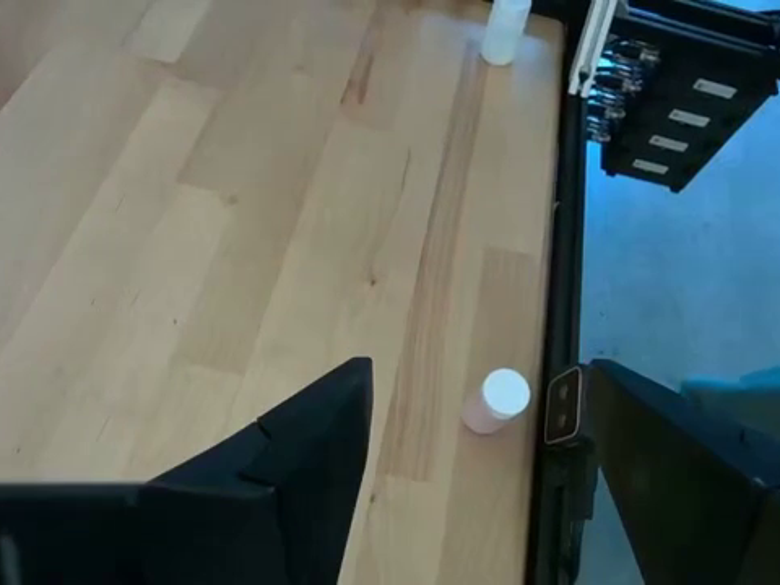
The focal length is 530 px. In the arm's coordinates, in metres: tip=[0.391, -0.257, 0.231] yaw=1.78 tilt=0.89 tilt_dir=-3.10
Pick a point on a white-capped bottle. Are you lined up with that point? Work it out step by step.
White-capped bottle: at (499, 400)
Where the gripper would land if it went straight down: (369, 525)
Error right in the picture ~ 0.060 m
Error up in the picture ~ 0.058 m
Picture right, in the arm's axes = (cos(yaw), sin(yaw)) = (cos(1.78), sin(1.78)) = (-0.208, 0.978)
Picture up, in the arm's axes = (-sin(yaw), cos(yaw)) = (-0.978, -0.208)
Move = error right * picture right + error up * picture up = 0.060 * (-0.208, 0.978) + 0.058 * (-0.978, -0.208) = (-0.069, 0.047) m
New position = tip + move = (0.391, -0.257) + (-0.069, 0.047) = (0.322, -0.210) m
Length of the move = sqrt((-0.069)**2 + 0.047**2) = 0.083 m
Lined up (within 0.02 m)? 0.083 >= 0.02, so no
